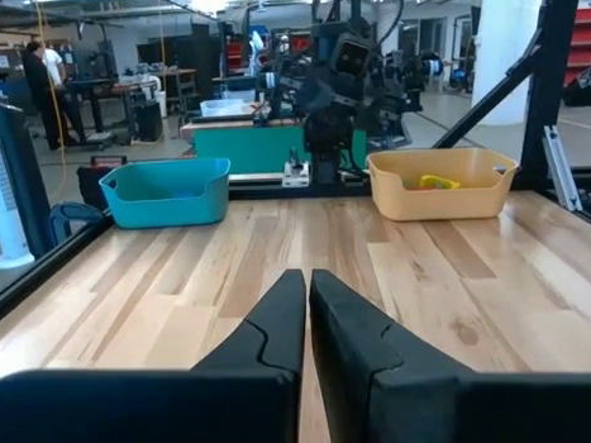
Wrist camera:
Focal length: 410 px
Can you tell me which is farther away, the green block or the yellow bin?
green block

For my lab report, what is the width of the yellow bin (centimeters)? Digits only.
19.4

